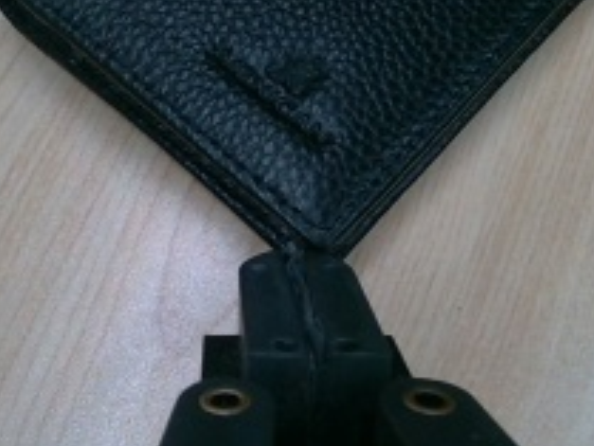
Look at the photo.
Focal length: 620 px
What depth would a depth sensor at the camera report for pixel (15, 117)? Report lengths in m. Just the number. 0.125
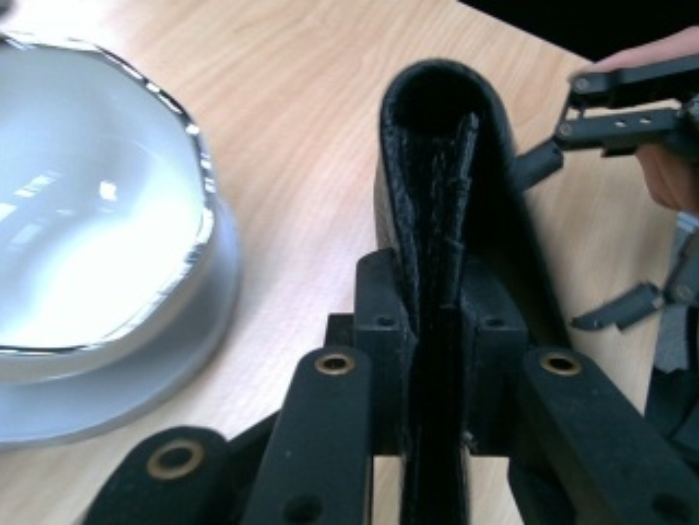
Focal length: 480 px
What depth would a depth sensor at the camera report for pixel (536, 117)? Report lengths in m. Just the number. 0.363
